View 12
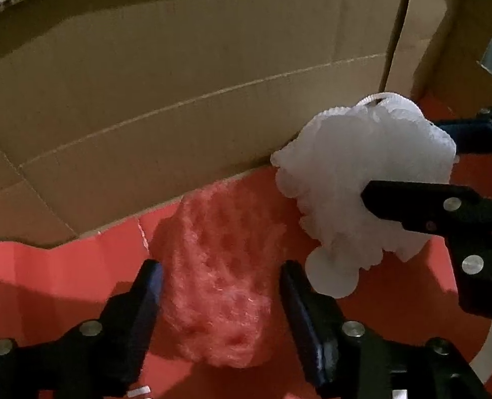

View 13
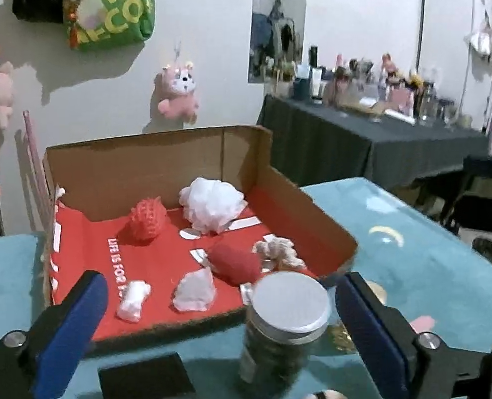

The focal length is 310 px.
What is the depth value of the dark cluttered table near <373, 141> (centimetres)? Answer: 90.0
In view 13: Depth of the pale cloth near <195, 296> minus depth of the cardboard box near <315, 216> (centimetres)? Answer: -9.4
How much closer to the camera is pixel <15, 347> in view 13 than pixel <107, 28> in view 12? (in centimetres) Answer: 2.9
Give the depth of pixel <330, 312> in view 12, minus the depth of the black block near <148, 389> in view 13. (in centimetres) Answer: -10.1
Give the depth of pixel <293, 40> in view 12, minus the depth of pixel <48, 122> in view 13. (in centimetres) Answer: -89.1
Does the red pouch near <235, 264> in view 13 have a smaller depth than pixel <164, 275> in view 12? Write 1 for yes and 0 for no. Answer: 0
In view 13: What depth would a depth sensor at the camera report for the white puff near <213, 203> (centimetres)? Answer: 45.3
